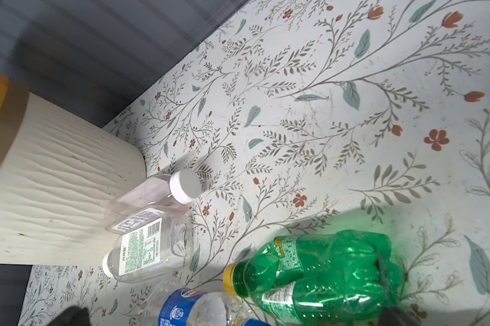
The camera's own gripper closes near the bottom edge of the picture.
> Going 6 centimeters along the direction the fingers point: short of the green bottle still?
(A) No (B) Yes
B
> How far is the green bottle displaced sideways from the gripper fingers?
(A) 5.9 centimeters right (B) 5.9 centimeters left
A
